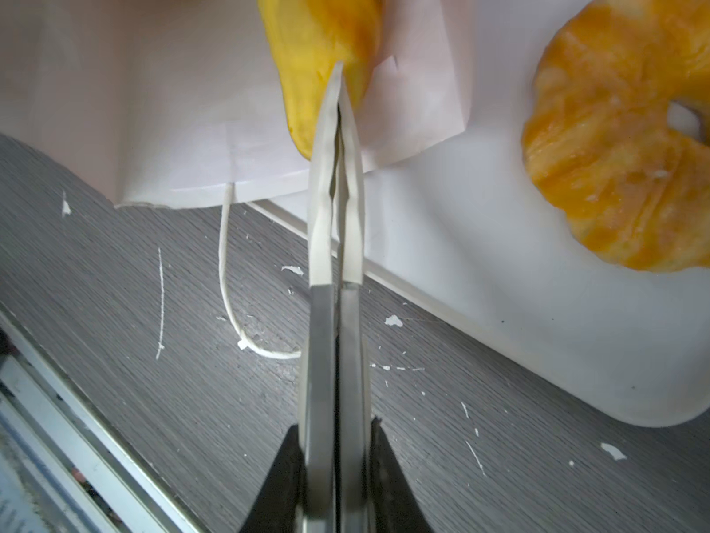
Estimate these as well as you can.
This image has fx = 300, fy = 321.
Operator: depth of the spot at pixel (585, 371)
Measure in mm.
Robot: about 177 mm
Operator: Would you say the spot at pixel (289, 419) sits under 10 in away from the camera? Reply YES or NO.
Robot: YES
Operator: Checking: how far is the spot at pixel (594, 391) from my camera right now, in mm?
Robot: about 176 mm
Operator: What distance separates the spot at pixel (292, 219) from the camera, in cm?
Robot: about 20.4 cm
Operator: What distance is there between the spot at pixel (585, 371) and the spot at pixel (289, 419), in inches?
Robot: about 7.2 in
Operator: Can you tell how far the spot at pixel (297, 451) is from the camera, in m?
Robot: about 0.071 m
